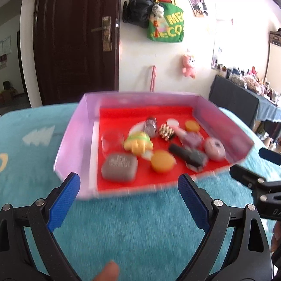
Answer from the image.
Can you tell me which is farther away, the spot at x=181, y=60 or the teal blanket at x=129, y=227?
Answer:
spot at x=181, y=60
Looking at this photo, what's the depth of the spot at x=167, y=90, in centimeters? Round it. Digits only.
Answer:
127
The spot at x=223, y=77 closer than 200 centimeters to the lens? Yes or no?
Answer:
yes
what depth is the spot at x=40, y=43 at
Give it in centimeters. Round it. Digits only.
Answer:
65
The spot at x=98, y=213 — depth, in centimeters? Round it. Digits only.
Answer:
14
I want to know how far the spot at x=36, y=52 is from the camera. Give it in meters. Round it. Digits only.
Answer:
0.70
